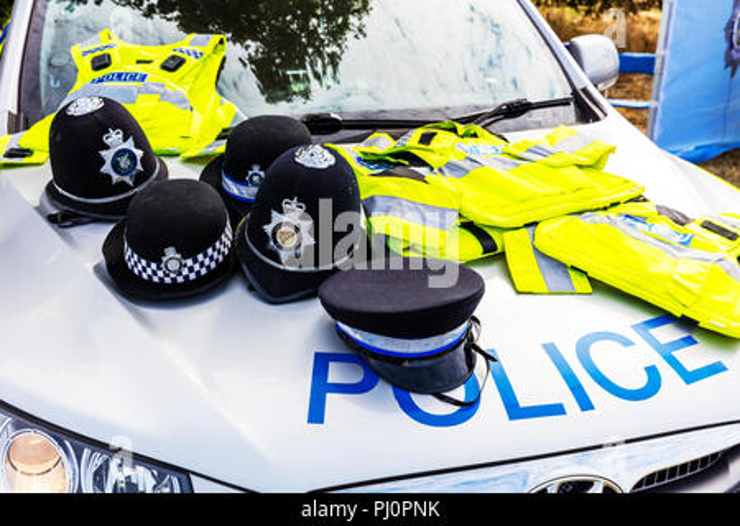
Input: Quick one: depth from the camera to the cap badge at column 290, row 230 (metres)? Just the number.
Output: 1.98
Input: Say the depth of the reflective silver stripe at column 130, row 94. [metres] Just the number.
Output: 2.52
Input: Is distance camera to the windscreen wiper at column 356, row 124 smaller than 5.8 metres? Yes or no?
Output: Yes.
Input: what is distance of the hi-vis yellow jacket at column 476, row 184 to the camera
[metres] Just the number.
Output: 2.28
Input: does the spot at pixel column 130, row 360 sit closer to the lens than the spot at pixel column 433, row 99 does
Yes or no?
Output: Yes.
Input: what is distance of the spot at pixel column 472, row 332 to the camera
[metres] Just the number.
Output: 1.92
